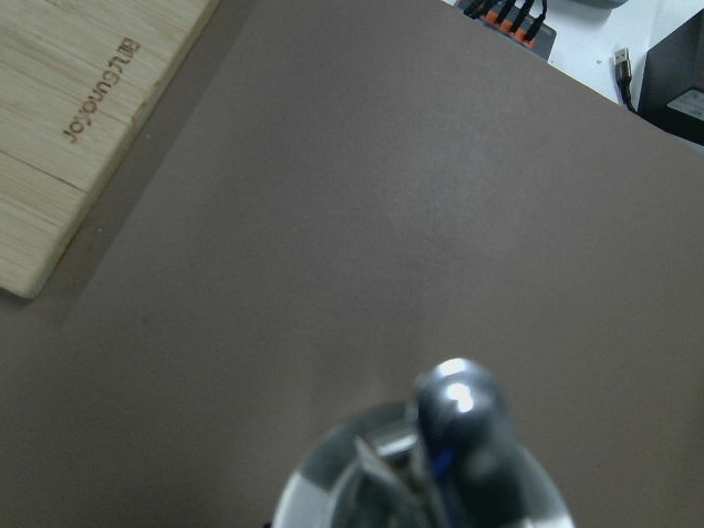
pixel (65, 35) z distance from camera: 29.0 centimetres
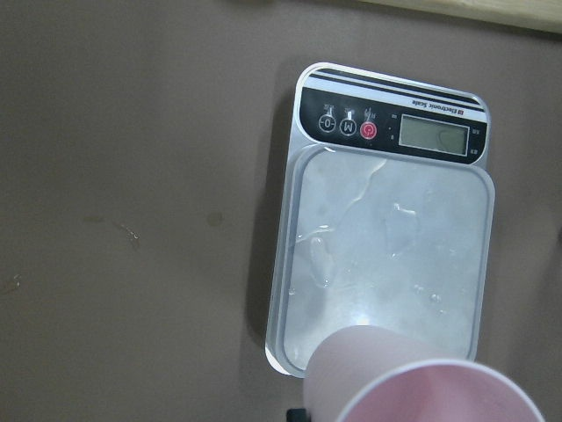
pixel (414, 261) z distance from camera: 26.6 centimetres
